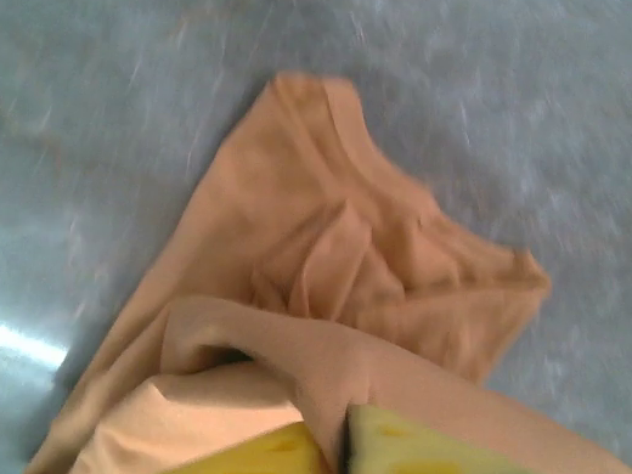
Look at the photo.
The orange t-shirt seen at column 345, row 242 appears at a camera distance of 21 centimetres.
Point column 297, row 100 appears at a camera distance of 18 centimetres.
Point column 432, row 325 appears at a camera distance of 25 centimetres.
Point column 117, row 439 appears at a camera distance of 17 centimetres.
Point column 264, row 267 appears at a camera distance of 20 centimetres.
